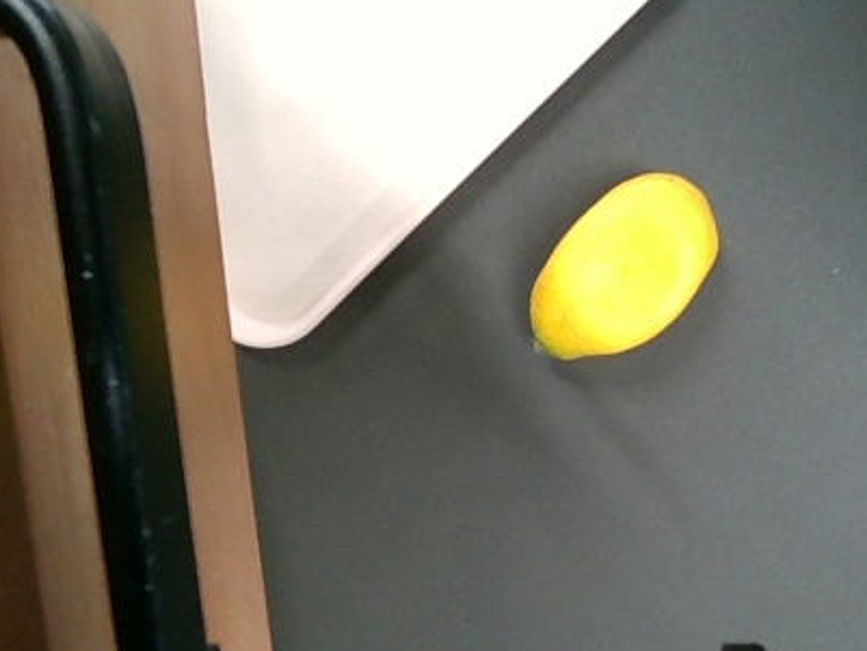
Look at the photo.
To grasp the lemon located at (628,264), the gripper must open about 5.4 cm.
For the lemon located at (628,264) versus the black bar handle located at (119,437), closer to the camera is the black bar handle.
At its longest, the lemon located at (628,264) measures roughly 8.7 cm.
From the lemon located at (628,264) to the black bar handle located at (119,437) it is 23.5 cm.
